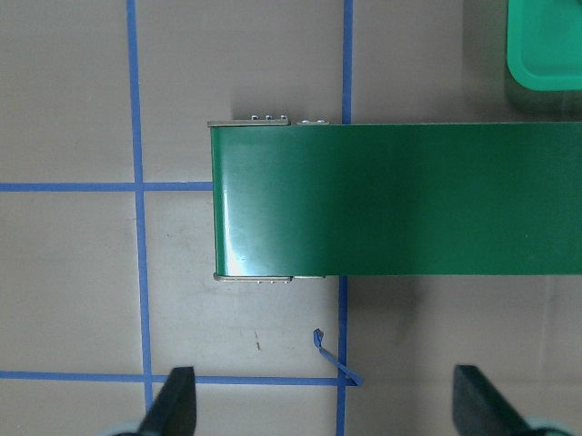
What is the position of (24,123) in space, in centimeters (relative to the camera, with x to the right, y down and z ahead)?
(-31.7, -10.9, 49.0)

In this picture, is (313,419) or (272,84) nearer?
(272,84)

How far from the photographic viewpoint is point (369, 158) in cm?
40.9

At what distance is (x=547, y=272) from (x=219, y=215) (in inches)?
13.04

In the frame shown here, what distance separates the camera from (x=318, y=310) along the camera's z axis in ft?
1.660

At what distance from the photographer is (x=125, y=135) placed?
0.488m

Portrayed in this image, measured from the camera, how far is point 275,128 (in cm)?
40.9

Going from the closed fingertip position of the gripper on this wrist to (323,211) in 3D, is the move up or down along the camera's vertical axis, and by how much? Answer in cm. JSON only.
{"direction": "up", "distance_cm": 6.5}

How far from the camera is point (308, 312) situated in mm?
507

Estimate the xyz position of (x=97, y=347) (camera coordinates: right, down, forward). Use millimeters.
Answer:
(-245, 162, 523)

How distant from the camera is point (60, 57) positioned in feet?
1.570

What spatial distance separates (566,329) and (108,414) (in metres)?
0.574

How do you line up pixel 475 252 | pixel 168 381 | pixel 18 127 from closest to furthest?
pixel 168 381 → pixel 475 252 → pixel 18 127

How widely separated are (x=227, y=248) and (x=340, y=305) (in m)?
0.164

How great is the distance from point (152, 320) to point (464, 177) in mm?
392

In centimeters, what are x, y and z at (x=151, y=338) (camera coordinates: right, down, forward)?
(-17.7, 14.9, 51.9)

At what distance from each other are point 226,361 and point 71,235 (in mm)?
243

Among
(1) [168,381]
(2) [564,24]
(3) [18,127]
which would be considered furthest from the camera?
(3) [18,127]

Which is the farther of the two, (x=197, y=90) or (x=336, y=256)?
(x=197, y=90)

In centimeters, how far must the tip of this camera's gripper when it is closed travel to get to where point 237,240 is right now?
27.5

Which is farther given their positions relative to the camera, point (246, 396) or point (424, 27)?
point (246, 396)

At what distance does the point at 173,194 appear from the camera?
49.5cm

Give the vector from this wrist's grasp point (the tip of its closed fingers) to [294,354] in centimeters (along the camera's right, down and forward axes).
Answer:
(-1.3, 11.0, 35.4)

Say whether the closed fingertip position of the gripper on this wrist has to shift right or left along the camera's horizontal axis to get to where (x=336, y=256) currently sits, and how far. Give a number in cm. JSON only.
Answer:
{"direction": "right", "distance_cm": 2.9}

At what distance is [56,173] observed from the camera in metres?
0.496

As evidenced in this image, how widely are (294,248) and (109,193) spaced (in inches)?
9.37

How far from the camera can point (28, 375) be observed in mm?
531
